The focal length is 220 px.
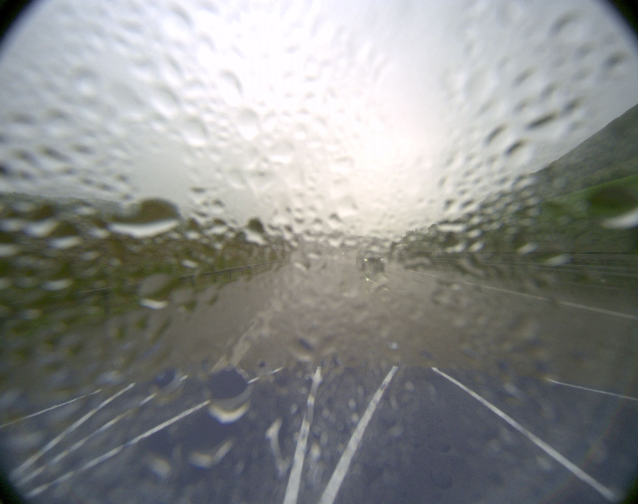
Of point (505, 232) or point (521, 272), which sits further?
point (505, 232)

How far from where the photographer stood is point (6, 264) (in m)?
8.04

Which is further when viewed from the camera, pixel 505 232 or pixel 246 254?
pixel 505 232

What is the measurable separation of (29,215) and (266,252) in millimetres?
30958

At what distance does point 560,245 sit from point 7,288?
164ft

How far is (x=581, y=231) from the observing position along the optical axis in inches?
1142

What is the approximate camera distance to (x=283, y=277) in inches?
609

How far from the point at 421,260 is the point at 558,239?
964 inches

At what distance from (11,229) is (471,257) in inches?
995

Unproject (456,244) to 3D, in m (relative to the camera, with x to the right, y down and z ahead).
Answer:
(36.08, -2.62, 59.13)

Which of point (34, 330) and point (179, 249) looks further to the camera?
point (179, 249)

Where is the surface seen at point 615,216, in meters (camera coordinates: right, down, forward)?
(35.46, -4.53, 26.87)

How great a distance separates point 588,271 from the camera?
8525 millimetres

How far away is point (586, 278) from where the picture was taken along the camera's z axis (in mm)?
8916

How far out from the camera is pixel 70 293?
8.38m

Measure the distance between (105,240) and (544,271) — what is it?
78.2 feet

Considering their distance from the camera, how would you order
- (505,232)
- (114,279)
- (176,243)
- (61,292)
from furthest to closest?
(505,232) → (176,243) → (114,279) → (61,292)

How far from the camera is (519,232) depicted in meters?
40.3

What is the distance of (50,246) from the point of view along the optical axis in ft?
34.6

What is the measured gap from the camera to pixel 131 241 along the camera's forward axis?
52.1ft

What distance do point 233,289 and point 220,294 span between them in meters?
1.12

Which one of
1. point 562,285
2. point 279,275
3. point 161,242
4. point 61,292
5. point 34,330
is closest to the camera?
point 34,330

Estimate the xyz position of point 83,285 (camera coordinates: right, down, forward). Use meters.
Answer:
(-9.63, 1.24, 9.12)
